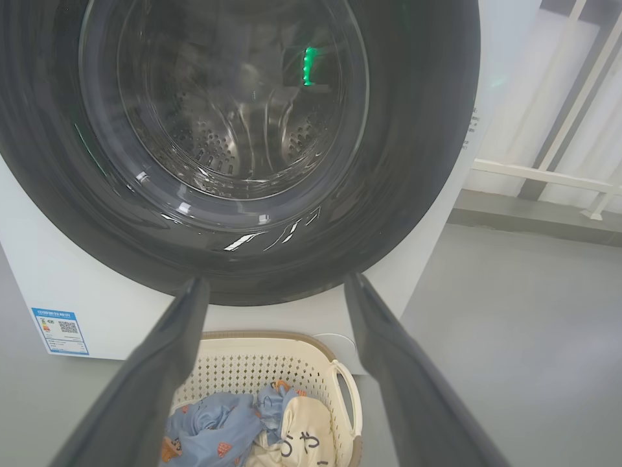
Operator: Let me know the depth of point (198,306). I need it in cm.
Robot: 8.9 centimeters
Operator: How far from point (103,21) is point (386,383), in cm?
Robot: 40.0 centimeters
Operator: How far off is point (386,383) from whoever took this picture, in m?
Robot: 0.074 meters
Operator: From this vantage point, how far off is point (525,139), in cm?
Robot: 141.8 centimeters
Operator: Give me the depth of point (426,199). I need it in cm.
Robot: 35.6 centimeters
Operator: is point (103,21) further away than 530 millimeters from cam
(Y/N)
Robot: N
